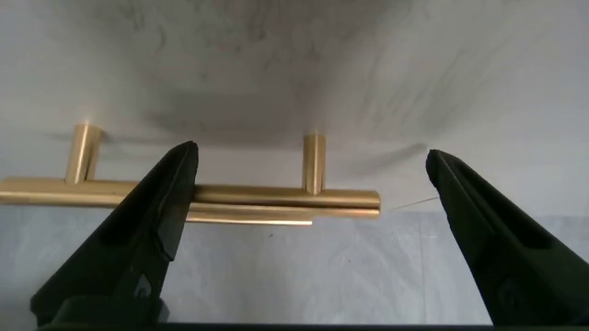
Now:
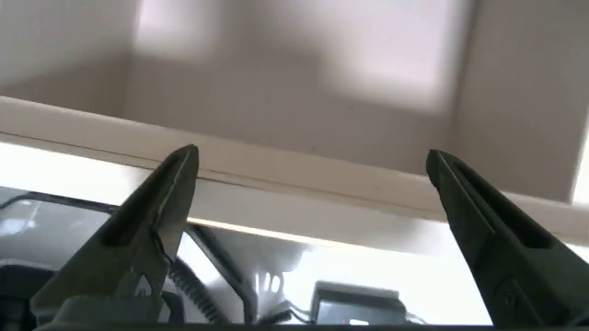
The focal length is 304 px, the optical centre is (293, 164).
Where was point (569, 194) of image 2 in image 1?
out of view
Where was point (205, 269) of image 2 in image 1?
out of view
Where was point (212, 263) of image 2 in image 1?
out of view
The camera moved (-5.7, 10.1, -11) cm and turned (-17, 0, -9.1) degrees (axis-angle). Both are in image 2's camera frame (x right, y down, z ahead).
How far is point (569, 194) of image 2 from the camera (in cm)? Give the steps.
In image 1: out of view, so can't triangulate
Estimated depth: about 16.8 cm
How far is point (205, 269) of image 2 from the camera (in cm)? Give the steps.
In image 1: out of view, so can't triangulate
Estimated depth: about 29.5 cm
